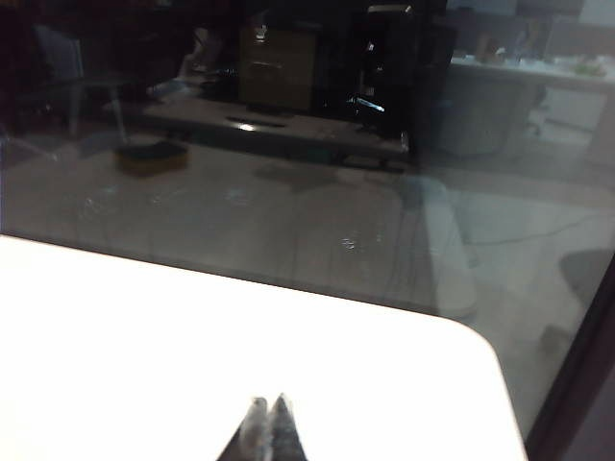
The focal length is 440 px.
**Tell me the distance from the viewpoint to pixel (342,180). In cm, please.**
Approximately 44.3 cm.

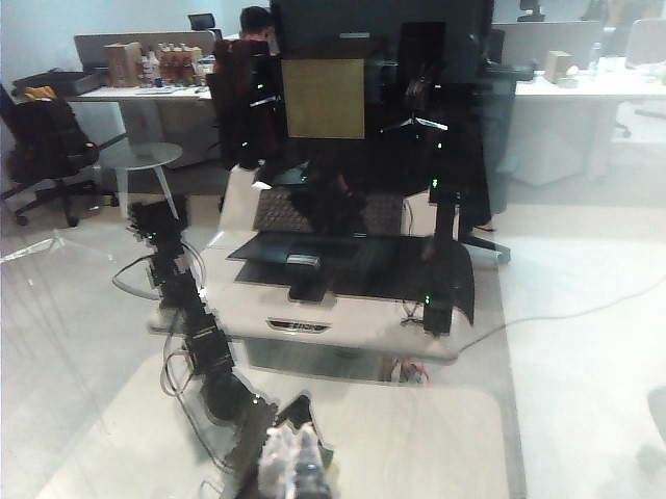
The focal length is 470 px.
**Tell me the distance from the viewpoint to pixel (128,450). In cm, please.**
Approximately 82.5 cm.

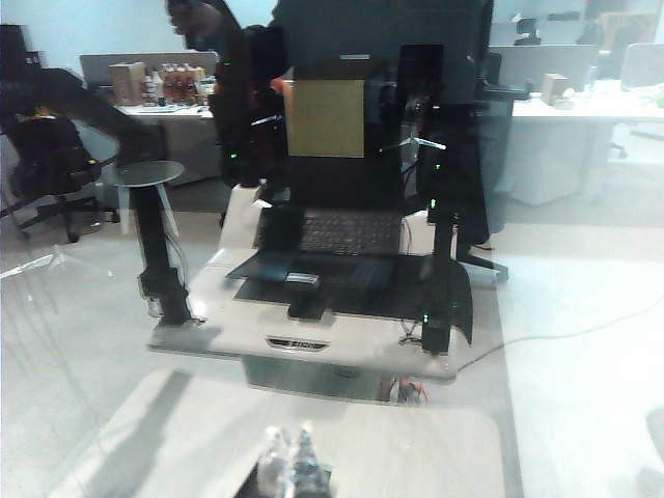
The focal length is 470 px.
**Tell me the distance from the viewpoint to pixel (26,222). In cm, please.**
Approximately 350.7 cm.

